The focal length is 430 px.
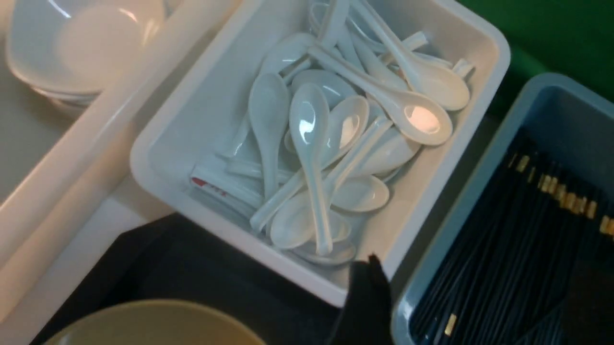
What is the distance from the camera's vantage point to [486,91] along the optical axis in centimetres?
38.5

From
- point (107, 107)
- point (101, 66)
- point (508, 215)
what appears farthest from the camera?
point (508, 215)

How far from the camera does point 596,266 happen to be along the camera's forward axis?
44.2 cm

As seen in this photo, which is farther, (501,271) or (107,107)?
(501,271)

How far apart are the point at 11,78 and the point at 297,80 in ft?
0.96

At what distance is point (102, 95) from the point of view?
297 millimetres

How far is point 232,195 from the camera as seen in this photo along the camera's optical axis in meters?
0.42

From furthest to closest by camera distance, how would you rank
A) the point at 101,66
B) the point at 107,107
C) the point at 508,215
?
the point at 508,215 → the point at 101,66 → the point at 107,107

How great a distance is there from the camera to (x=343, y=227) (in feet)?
1.34

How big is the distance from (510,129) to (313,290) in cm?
21.6

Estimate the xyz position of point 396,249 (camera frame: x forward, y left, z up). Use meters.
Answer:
(0.348, -0.064, -0.056)

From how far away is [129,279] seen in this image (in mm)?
389

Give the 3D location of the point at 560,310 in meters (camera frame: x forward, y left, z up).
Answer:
(0.086, -0.048, -0.026)

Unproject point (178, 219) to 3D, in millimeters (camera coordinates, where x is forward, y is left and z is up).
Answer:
(404, 127, -36)

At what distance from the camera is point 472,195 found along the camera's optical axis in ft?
1.19

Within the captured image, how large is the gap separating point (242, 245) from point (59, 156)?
13.9cm

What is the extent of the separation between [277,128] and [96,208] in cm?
18.7

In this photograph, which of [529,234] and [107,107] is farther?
[529,234]

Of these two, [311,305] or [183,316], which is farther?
[311,305]

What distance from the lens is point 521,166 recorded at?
1.515ft

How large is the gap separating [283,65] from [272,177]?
0.11 meters

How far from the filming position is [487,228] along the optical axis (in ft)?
1.44

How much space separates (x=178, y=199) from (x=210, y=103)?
102 mm
